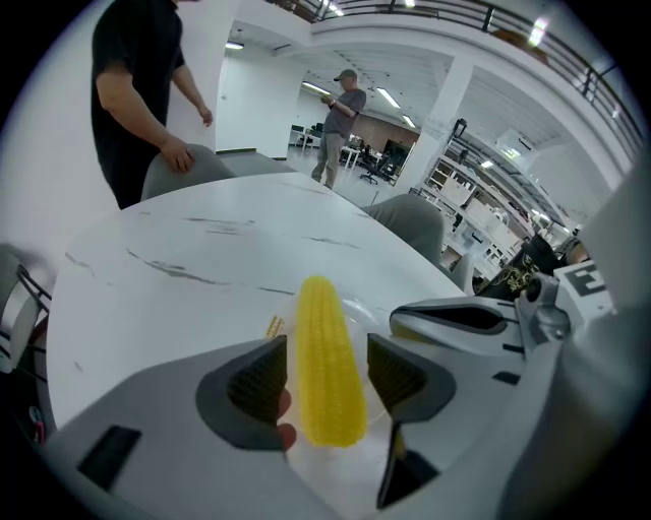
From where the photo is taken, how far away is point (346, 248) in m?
0.273

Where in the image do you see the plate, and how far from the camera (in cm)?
(358, 322), 18.1 cm

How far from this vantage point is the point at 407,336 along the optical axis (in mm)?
103

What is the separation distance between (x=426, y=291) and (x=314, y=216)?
0.881 feet

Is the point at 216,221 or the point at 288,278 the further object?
the point at 216,221

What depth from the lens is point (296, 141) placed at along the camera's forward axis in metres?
5.250

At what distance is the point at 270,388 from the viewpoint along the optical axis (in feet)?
0.215

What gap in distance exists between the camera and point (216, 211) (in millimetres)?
244

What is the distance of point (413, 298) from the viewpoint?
23.5 centimetres

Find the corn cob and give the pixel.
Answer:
[326, 361]

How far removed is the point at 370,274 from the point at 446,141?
206.9 cm

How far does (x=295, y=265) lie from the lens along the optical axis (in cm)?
21.5

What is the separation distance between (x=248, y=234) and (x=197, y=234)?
3.29 inches

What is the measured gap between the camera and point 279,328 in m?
0.150

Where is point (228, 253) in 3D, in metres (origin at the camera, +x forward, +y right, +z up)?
(0.195, -0.137, 0.010)

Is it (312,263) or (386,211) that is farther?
(386,211)

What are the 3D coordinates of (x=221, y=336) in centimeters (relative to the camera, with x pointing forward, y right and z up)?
(12.7, -10.5, -7.6)

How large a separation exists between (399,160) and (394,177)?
0.592 metres

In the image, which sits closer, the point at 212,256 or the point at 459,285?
the point at 212,256
